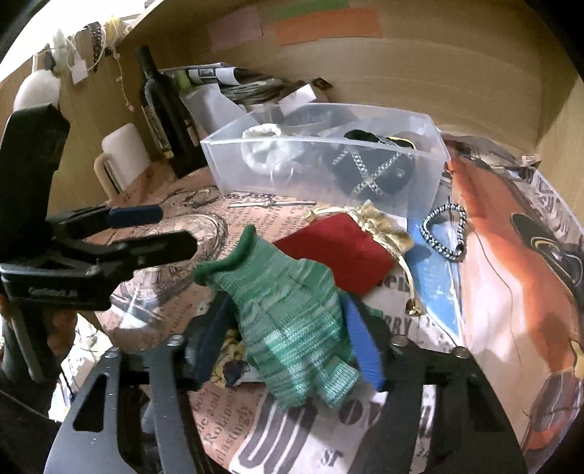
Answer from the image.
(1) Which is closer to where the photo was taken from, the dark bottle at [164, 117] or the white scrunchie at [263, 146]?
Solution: The white scrunchie
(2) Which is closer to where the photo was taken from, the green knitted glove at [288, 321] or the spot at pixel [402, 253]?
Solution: The green knitted glove at [288, 321]
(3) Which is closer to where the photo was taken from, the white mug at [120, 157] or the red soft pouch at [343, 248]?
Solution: The red soft pouch
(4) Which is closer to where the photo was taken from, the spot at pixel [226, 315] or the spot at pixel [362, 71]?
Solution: The spot at pixel [226, 315]
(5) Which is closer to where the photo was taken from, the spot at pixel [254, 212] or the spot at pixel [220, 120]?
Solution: The spot at pixel [254, 212]
